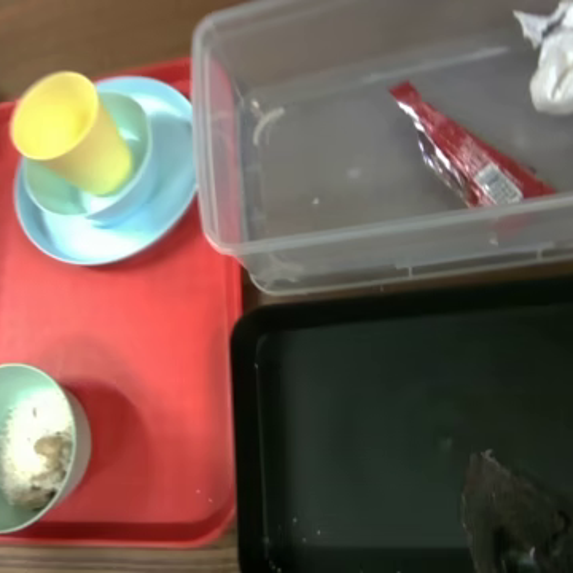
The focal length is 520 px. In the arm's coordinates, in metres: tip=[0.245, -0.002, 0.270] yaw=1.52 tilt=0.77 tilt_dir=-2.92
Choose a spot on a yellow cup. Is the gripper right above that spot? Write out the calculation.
Yellow cup: at (64, 132)
Spot straight below the gripper: (320, 457)
Offset right in the picture: about -0.175 m
Offset up in the picture: about 0.237 m
Picture right, in the arm's axes = (cos(yaw), sin(yaw)) = (cos(1.52), sin(1.52)) = (0.051, 0.999)
Picture up, in the arm's axes = (-sin(yaw), cos(yaw)) = (-0.999, 0.051)
Move = offset right * picture right + offset up * picture up = -0.175 * (0.051, 0.999) + 0.237 * (-0.999, 0.051) = (-0.246, -0.163) m
New position = tip + move = (0.245, -0.002) + (-0.246, -0.163) = (-0.001, -0.165) m
Distance to move = sqrt((-0.246)^2 + (-0.163)^2) = 0.295 m
Lined up (within 0.02 m)? 0.295 >= 0.02, so no
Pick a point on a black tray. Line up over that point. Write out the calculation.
Black tray: at (548, 371)
Spot straight below the gripper: (320, 457)
Offset right in the picture: about 0.148 m
Offset up in the picture: about 0.053 m
Picture right, in the arm's axes = (cos(yaw), sin(yaw)) = (cos(1.52), sin(1.52)) = (0.051, 0.999)
Picture up, in the arm's axes = (-sin(yaw), cos(yaw)) = (-0.999, 0.051)
Move = offset right * picture right + offset up * picture up = 0.148 * (0.051, 0.999) + 0.053 * (-0.999, 0.051) = (-0.045, 0.151) m
New position = tip + move = (0.245, -0.002) + (-0.045, 0.151) = (0.200, 0.149) m
Distance to move = sqrt((-0.045)^2 + 0.151^2) = 0.158 m
Lined up before moving (within 0.02 m)? 0.158 >= 0.02, so no
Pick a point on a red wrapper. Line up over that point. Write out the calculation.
Red wrapper: at (492, 182)
Spot straight below the gripper: (320, 457)
Offset right in the picture: about 0.131 m
Offset up in the picture: about 0.183 m
Picture right, in the arm's axes = (cos(yaw), sin(yaw)) = (cos(1.52), sin(1.52)) = (0.051, 0.999)
Picture up, in the arm's axes = (-sin(yaw), cos(yaw)) = (-0.999, 0.051)
Move = offset right * picture right + offset up * picture up = 0.131 * (0.051, 0.999) + 0.183 * (-0.999, 0.051) = (-0.176, 0.140) m
New position = tip + move = (0.245, -0.002) + (-0.176, 0.140) = (0.069, 0.138) m
Distance to move = sqrt((-0.176)^2 + 0.140^2) = 0.225 m
Lined up before moving (within 0.02 m)? 0.225 >= 0.02, so no
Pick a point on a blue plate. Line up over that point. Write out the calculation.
Blue plate: at (70, 239)
Spot straight below the gripper: (320, 457)
Offset right in the picture: about -0.208 m
Offset up in the picture: about 0.183 m
Picture right, in the arm's axes = (cos(yaw), sin(yaw)) = (cos(1.52), sin(1.52)) = (0.051, 0.999)
Picture up, in the arm's axes = (-sin(yaw), cos(yaw)) = (-0.999, 0.051)
Move = offset right * picture right + offset up * picture up = -0.208 * (0.051, 0.999) + 0.183 * (-0.999, 0.051) = (-0.193, -0.198) m
New position = tip + move = (0.245, -0.002) + (-0.193, -0.198) = (0.052, -0.200) m
Distance to move = sqrt((-0.193)^2 + (-0.198)^2) = 0.277 m
Lined up before moving (within 0.02 m)? 0.277 >= 0.02, so no
